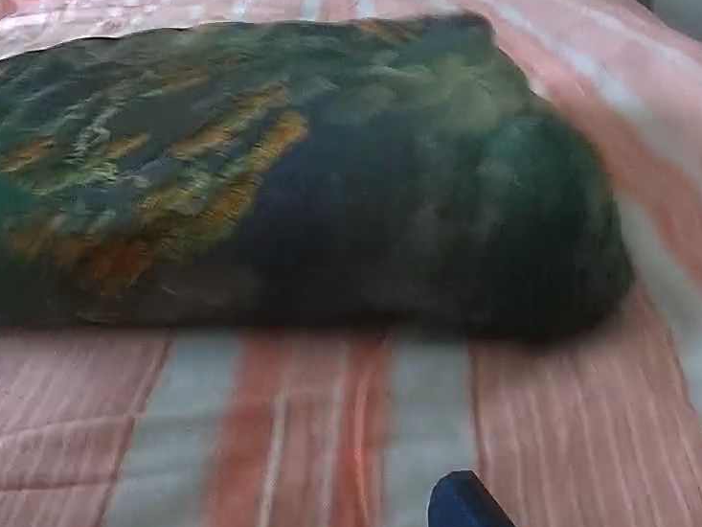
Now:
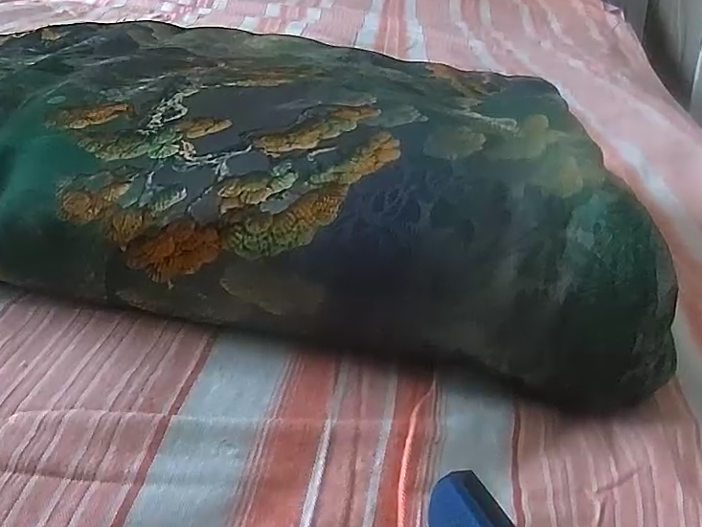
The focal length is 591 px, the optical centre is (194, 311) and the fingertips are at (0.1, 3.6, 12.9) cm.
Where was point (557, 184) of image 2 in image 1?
[469, 123]
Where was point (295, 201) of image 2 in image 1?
[211, 198]
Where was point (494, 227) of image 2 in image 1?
[406, 181]
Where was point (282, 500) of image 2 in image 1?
[246, 474]
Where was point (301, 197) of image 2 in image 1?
[215, 193]
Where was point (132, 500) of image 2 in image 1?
[110, 497]
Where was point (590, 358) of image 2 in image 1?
[533, 288]
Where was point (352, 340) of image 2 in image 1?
[298, 315]
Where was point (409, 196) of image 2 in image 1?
[319, 169]
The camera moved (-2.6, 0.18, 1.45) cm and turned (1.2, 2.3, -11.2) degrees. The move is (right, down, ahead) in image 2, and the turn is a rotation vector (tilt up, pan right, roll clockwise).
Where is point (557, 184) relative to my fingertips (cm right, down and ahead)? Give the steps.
Same point in image 1: (469, 123)
Lens distortion: too large to triangulate
Depth by eye ≈ 17.7 cm
Right of the camera ≈ 12.8 cm
Down from the camera ≈ -4.5 cm
Offset = (right, down, depth) - fingertips = (12.8, -4.5, 17.7) - (0.1, 3.6, 12.9) = (12.7, -8.1, 4.8) cm
Between the fingers? no
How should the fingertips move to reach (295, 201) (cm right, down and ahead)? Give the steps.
Same point in image 1: (211, 198)
Lens distortion: small
Without the rotation = (211, 198) rotated by (-1.2, -2.3, 11.2) degrees = (208, 214)
Parallax in x = 208 - 295 = -87 px
Pixels from centre = 208 - 194 = 14 px
Depth = (focal length × move right - pixels from centre × move ahead) / parallax = (591 × (-2.6) - 14 × 1.45) / (-87) = (-1536.6 - 20.3) / (-87) = -1556.9 / (-87) = 17.9 cm
Right of the camera = (x - centre x) × depth / focal length = (295 - 194) × 17.9 / 591 = 3.1 cm
Down from the camera = (y - centre y) × depth / focal length = (201 - 311) × 17.9 / 591 = -3.3 cm
Offset = (right, down, depth) - fingertips = (3.1, -3.3, 17.9) - (0.1, 3.6, 12.9) = (3.0, -6.9, 5.0) cm
Between the fingers? no
